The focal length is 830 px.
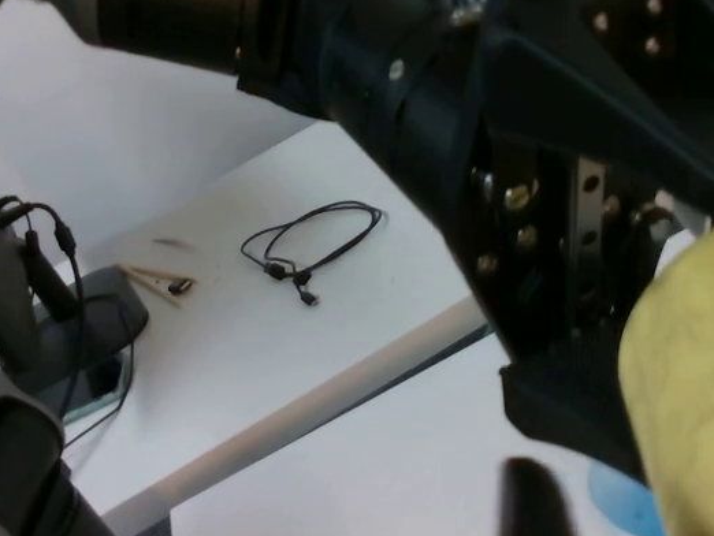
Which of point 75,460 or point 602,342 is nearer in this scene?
point 602,342

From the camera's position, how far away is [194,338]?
2.670 ft

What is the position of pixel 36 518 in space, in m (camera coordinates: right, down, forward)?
(-0.176, 0.138, 0.457)

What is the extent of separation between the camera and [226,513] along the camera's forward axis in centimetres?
57.9

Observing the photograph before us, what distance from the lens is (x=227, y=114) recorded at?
1304 mm

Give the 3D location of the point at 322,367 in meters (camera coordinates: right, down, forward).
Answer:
(-0.029, 0.082, 0.683)

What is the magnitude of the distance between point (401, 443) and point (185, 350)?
31.4 cm

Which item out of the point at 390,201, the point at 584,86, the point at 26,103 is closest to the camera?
the point at 584,86

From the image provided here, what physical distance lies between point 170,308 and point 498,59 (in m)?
0.77

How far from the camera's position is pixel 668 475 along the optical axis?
12.5 centimetres

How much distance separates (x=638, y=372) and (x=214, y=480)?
567 mm

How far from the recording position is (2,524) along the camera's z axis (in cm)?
41.5

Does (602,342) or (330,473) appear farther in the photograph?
(330,473)

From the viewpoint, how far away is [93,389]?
80.4 centimetres

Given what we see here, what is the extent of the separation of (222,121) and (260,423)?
753 millimetres

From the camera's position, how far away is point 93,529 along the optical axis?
494 mm

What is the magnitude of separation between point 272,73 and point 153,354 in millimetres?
586

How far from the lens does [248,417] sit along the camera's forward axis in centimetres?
66.8

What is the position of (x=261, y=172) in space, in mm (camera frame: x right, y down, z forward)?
(-125, -125, 1101)

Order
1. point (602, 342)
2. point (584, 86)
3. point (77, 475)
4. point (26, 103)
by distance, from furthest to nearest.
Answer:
point (26, 103)
point (77, 475)
point (602, 342)
point (584, 86)

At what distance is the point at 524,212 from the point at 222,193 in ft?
3.06

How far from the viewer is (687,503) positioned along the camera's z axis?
120mm

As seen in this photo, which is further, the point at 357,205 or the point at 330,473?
the point at 357,205
